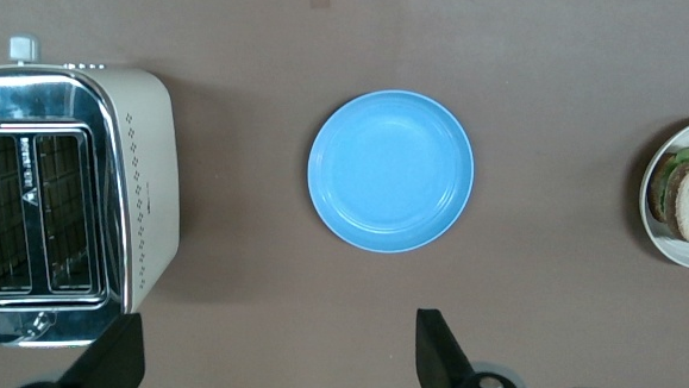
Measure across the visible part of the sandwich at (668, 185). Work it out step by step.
Physical span ≈ 8.8 cm
Opposite edges: (668, 154), (668, 226)
Span in the image = 226 - 154 = 72 px
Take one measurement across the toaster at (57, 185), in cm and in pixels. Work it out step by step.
Physical span ≈ 24.2 cm
Opposite edges: (50, 66), (68, 344)
Span in the image = sqrt((68 - 50)^2 + (344 - 66)^2) = 279 px
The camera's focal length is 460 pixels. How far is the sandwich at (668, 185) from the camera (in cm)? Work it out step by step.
Depth = focal length * physical span / span in the image = 460 * 8.8 / 72 = 56.2 cm
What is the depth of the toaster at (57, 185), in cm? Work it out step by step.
Depth = focal length * physical span / span in the image = 460 * 24.2 / 279 = 39.9 cm
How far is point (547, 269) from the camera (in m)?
0.596
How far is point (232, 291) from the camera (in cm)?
59.4
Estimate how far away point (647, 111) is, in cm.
56.3
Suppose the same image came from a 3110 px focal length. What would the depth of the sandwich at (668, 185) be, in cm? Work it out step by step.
Depth = focal length * physical span / span in the image = 3110 * 8.8 / 72 = 380.1 cm
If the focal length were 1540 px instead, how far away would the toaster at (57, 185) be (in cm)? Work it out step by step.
Depth = focal length * physical span / span in the image = 1540 * 24.2 / 279 = 133.6 cm
